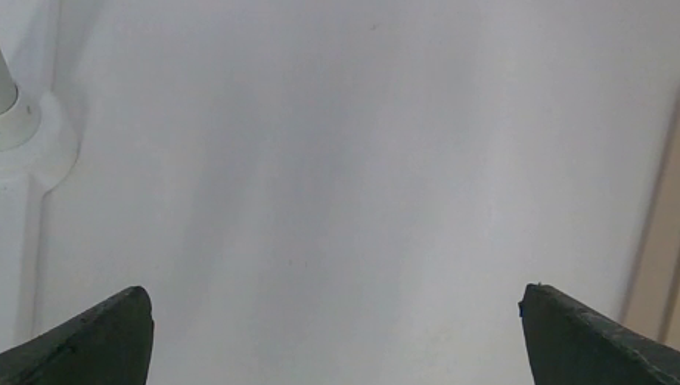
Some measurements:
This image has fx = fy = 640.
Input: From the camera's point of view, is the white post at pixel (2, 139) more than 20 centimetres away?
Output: yep
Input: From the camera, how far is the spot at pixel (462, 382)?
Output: approx. 29.6 centimetres
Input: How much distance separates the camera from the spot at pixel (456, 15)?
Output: approx. 42.0 centimetres
